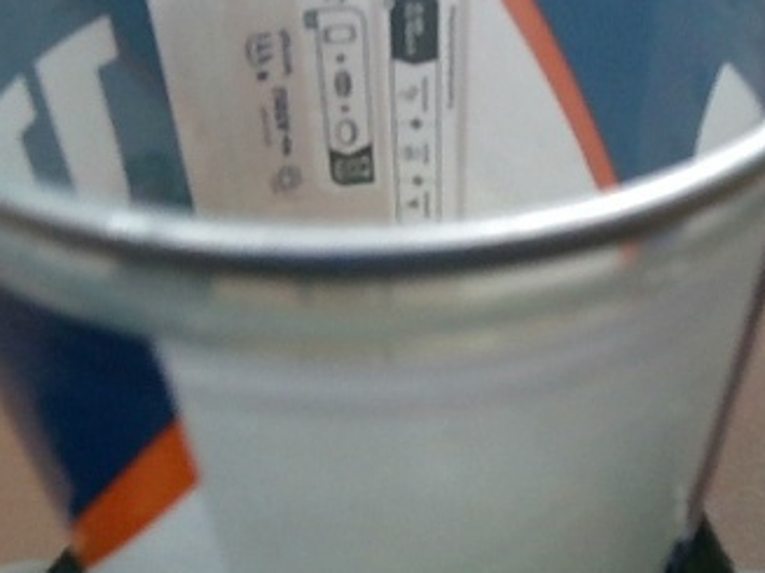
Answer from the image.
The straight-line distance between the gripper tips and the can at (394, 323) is 10.8cm.
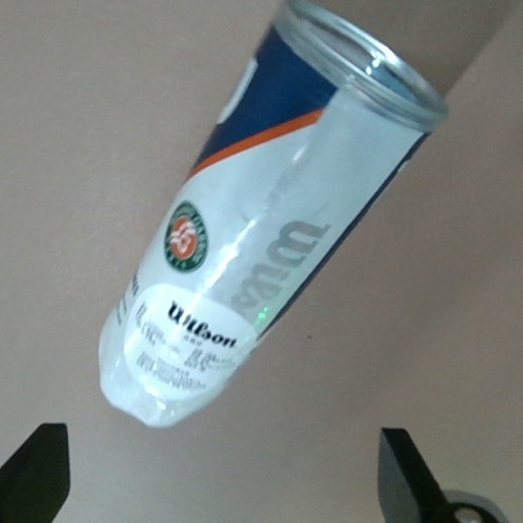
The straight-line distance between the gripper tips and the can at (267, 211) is 8.6cm.
